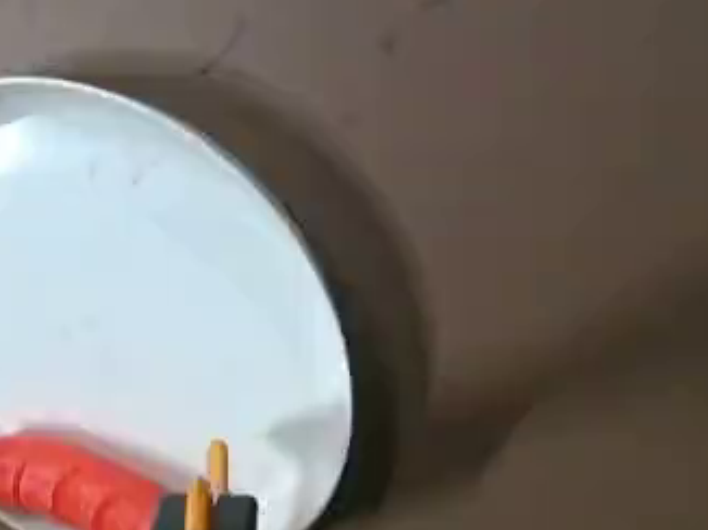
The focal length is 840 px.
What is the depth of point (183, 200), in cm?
24.5
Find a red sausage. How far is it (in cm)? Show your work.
Pixel: (40, 474)
Endpoints: (49, 513), (76, 444)
Apparent size = √((76 - 49)² + (513 - 444)²) = 74 px
Actual size ≈ 2.5 cm
Distance = focal length · actual size / apparent size = 840 · 2.5 / 74 = 28.4 cm
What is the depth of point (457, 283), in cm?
22.8
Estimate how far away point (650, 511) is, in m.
0.23
